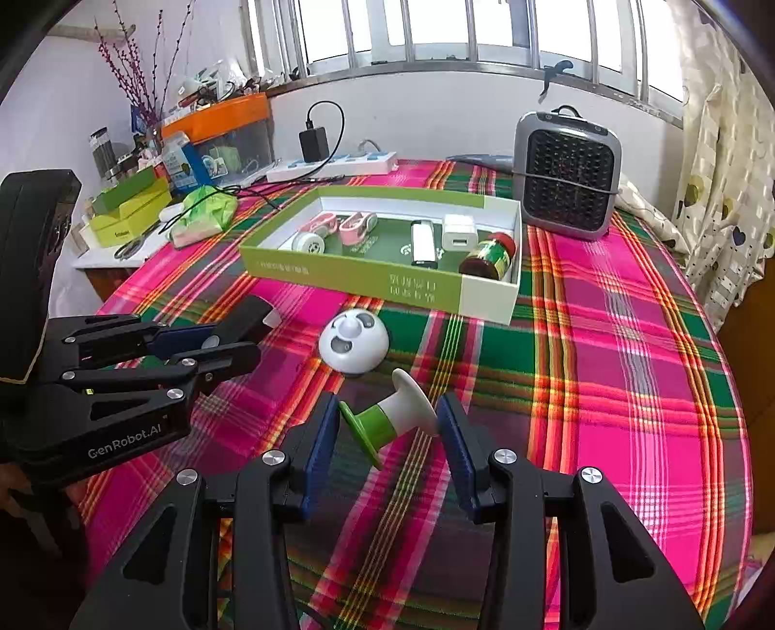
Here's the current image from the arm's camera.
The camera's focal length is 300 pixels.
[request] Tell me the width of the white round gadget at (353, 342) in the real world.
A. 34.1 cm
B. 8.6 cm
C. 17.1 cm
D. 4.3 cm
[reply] D. 4.3 cm
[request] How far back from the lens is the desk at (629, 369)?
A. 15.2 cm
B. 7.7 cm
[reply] A. 15.2 cm
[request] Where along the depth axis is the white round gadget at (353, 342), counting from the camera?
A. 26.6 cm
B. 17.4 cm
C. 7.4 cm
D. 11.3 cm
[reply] B. 17.4 cm
